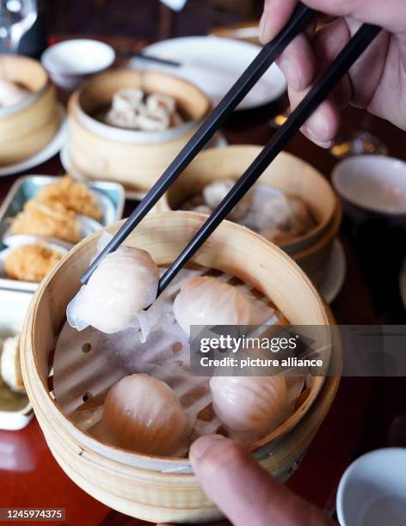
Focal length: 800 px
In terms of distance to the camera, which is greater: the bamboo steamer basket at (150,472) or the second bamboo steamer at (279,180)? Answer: second bamboo steamer
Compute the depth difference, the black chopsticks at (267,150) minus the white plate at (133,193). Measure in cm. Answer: -28.1
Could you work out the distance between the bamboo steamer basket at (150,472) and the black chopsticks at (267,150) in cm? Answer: 18.6
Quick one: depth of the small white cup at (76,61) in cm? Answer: 91.2
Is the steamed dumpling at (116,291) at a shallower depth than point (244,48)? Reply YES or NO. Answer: YES
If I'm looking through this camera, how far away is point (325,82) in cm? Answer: 44.0
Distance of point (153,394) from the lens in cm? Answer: 46.4
